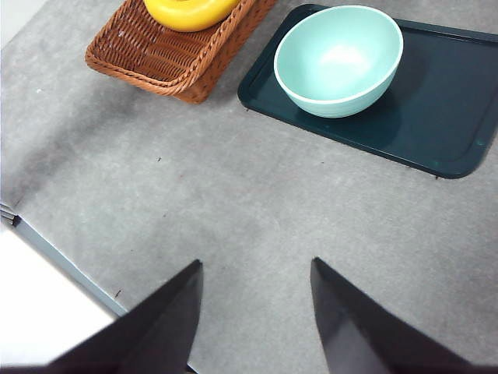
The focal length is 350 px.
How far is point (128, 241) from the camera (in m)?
0.388
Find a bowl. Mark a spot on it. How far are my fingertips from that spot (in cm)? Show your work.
Where the fingertips would meet: pixel (258, 270), depth ≈ 12.3 cm
Bowl: pixel (341, 58), depth ≈ 38.4 cm
Forward = object depth - fingertip depth = 38.4 - 12.3 = 26.1 cm
Right of the fingertips ≈ 9.3 cm
Down from the fingertips ≈ -16.8 cm
Straight-line distance = √(forward² + right² + down²) = √(26.1² + 9.3² + (-16.8)²) = 32.4 cm
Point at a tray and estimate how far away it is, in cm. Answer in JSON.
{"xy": [436, 118], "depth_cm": 33.5}
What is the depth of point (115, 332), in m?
0.078
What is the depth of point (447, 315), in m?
0.268
